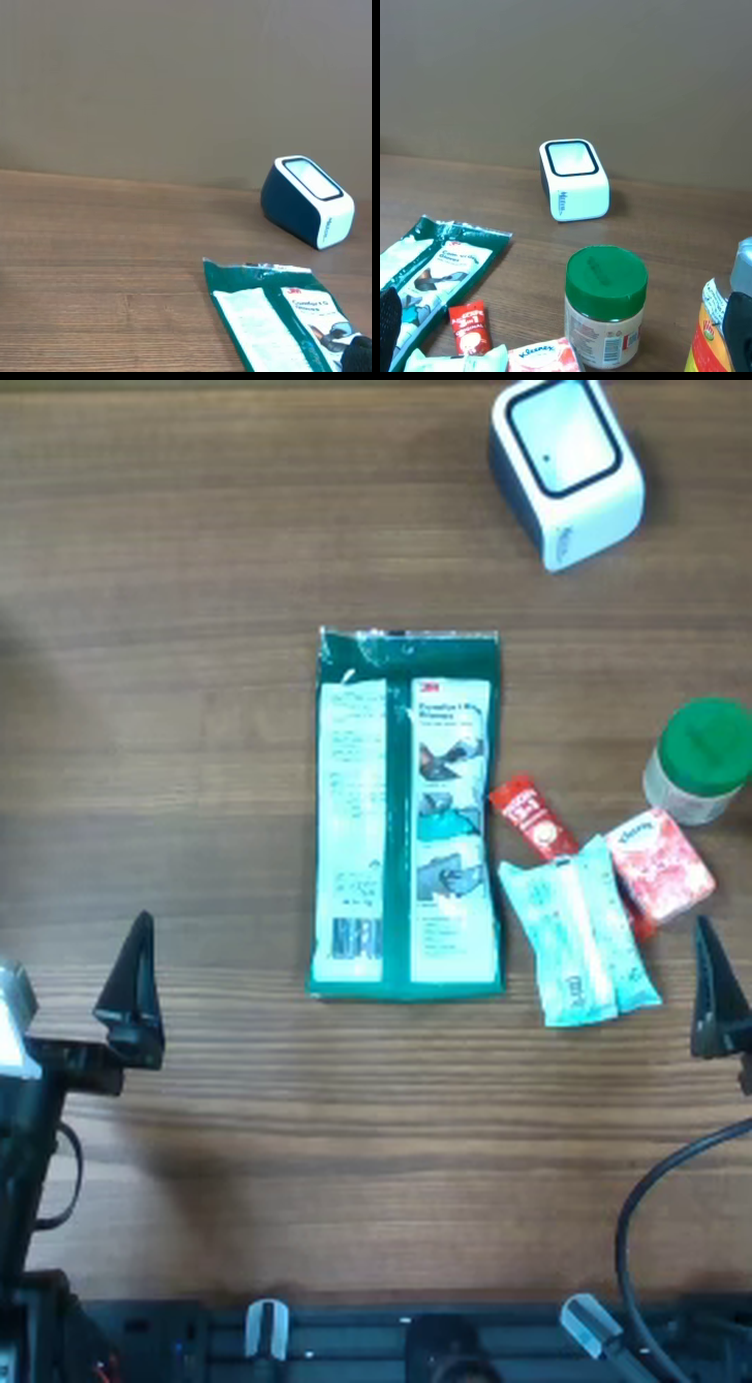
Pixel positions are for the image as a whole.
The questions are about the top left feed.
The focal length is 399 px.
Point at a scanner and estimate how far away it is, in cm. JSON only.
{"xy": [306, 203], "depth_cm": 52.4}
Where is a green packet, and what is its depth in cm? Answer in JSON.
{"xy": [280, 337], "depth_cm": 35.1}
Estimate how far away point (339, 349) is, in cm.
35.0
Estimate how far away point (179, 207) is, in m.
0.580
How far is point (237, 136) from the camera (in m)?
0.628
